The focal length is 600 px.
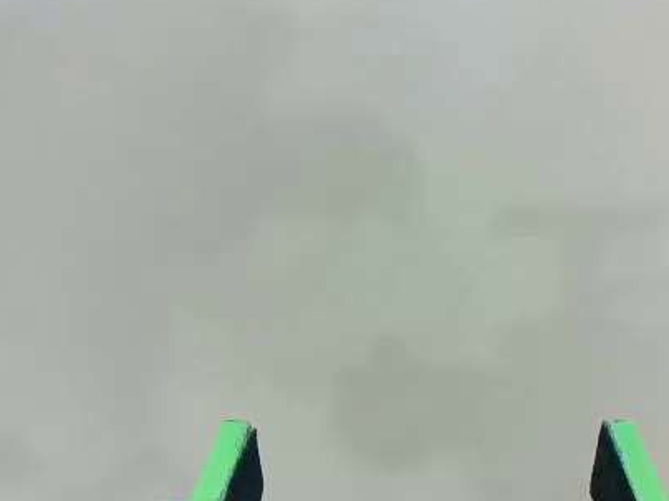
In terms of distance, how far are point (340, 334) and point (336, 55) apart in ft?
0.437

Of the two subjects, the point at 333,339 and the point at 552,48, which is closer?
the point at 333,339

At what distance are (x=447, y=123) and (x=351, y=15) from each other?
2.90 inches

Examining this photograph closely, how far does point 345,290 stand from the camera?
264 mm

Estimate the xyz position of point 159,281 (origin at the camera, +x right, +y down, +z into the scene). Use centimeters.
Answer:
(-7.8, 1.3, 26.0)

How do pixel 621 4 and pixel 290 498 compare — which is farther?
pixel 621 4

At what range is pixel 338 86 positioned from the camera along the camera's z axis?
28.0cm

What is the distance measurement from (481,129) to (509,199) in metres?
0.037

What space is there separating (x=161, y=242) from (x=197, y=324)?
4.0 centimetres

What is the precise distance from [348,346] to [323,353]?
0.011m

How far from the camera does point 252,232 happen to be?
0.266 metres

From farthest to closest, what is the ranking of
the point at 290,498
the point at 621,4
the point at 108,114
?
1. the point at 621,4
2. the point at 108,114
3. the point at 290,498

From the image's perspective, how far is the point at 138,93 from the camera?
10.79 inches

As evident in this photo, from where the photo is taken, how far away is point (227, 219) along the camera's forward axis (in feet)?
0.875

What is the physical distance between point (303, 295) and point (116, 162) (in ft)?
0.353

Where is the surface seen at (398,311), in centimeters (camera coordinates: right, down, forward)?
(2.8, 2.7, 26.4)

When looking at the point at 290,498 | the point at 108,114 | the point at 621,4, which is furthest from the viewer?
the point at 621,4

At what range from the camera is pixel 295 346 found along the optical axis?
0.850ft

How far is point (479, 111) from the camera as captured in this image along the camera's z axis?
282 millimetres

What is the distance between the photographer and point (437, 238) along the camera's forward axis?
270mm

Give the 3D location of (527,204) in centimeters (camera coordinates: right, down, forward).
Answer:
(9.1, -2.3, 27.6)

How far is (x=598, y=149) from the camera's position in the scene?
283 millimetres
